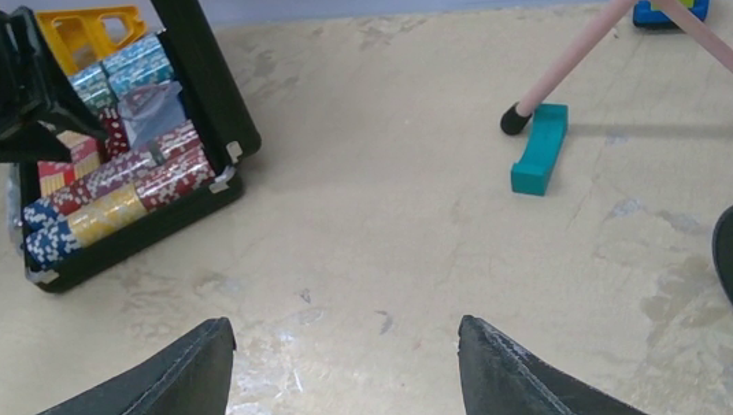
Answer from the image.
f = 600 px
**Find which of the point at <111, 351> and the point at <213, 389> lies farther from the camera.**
The point at <111, 351>

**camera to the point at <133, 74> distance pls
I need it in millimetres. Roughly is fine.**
Roughly 652 millimetres

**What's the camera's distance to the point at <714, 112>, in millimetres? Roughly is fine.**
Roughly 470 millimetres

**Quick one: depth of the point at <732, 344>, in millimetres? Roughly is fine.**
Roughly 355 millimetres

